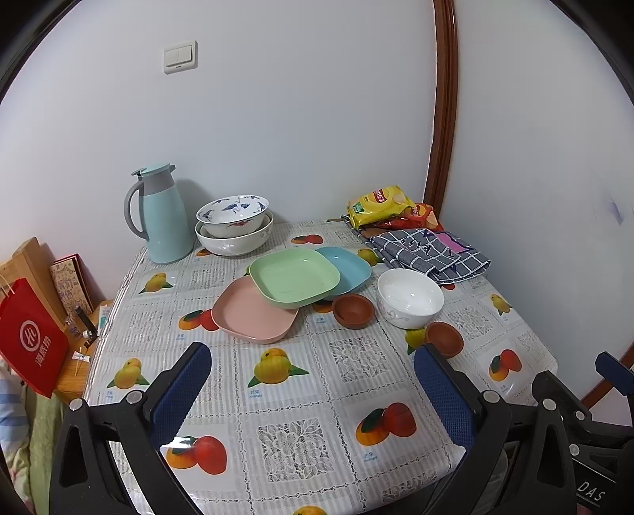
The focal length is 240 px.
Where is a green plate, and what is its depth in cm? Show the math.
Location: (291, 277)
Edges: (258, 288), (333, 265)
Span in pixels = √((333 - 258)² + (288 - 265)²) = 78 px
True span ≈ 13.8 cm
Distance from the camera = focal length · true span / span in pixels = 240 · 13.8 / 78 = 42.5 cm
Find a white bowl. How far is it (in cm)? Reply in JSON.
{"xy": [410, 299], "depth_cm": 43.0}
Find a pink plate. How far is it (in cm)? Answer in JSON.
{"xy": [241, 311], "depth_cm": 41.1}
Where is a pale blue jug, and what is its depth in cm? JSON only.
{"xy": [166, 231], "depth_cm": 49.4}
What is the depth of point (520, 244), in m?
0.486
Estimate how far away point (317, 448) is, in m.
0.239
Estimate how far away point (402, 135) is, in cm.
65.4
